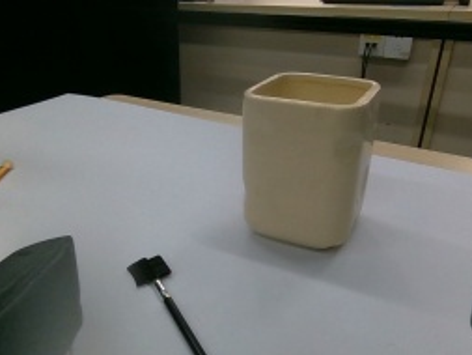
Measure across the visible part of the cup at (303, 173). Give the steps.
Physical size: about 13.2 cm
Endpoints: (296, 244), (314, 75)
Size in pixels = sqrt((314 - 296)^2 + (244 - 75)^2) = 170 px
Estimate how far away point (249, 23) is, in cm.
122.6
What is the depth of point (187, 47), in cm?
177.1
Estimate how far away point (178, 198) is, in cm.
37.4
